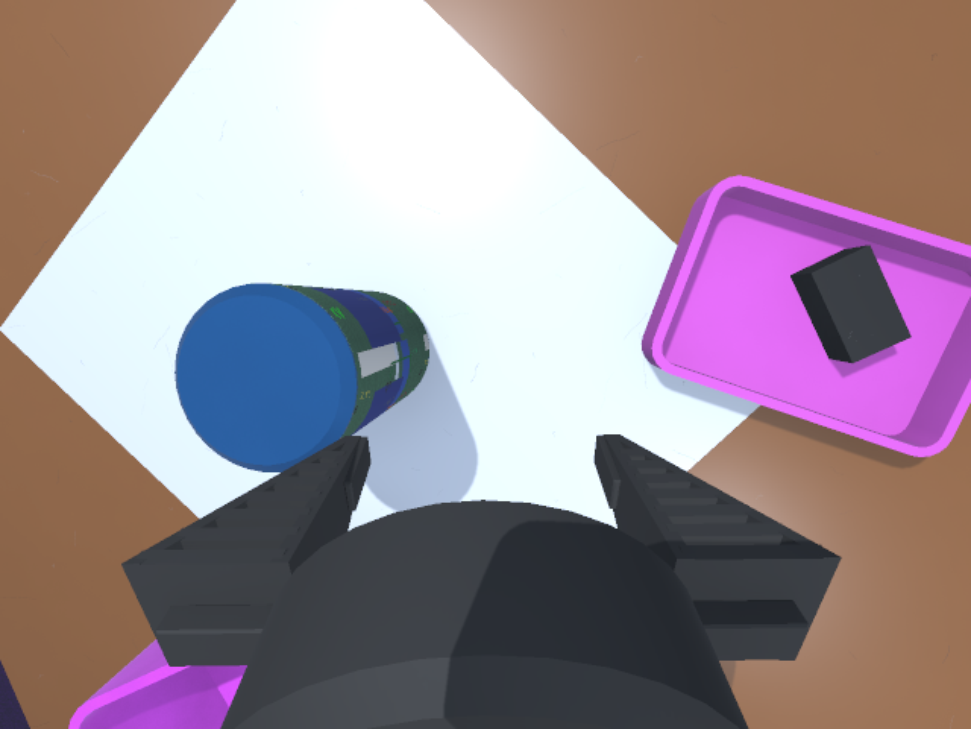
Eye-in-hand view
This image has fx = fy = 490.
**Lateral offset direction of the block relative to the TCP: left or right?**
right

**side-to-side offset of the can from fingertips
In cm, please. Just the number. Use signs: + is right.**
-6.2

**In the robot's wrist image, does the tool tip move up or down to aim at the block?**
up

**by how far is the can above or below the gripper axis in the wrist cam image
In cm, please. Just the number. Positive means up.**
1.6

**Gripper needs to go left or right to reach the tray located at 774,330?**
right

**In the gripper's own frame, where vertically is the spot at pixel 968,94 compared with the gripper's line of pointing (cm)? Just the number. Positive means up.**
10.1

**lateral/vertical alignment correction for the spot at pixel 46,237
In cm, please. Just the number. Use signs: + is right and up.**
(-26.7, 2.6)

**Please state the horizontal and vertical adjustment that aligns the gripper's axis with the spot at pixel 938,84. In cm, please. Just the number. Positive means right and up.**
(22.6, 10.6)

